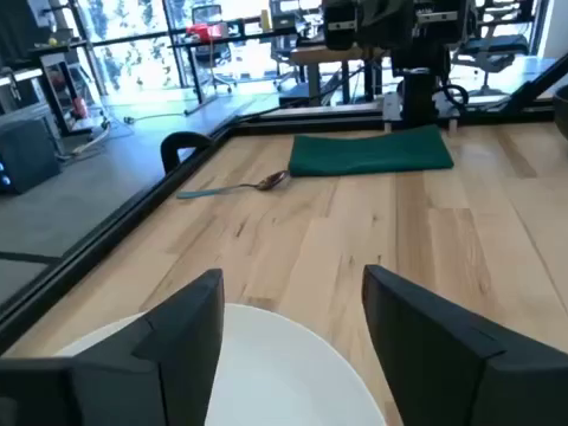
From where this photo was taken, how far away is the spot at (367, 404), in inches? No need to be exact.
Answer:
9in
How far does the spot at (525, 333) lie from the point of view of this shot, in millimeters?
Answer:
287mm
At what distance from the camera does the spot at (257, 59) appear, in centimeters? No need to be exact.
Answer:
462cm
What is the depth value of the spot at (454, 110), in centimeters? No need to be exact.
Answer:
70cm
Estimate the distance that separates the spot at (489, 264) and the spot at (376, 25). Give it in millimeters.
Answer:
313mm
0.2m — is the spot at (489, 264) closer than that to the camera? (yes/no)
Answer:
no
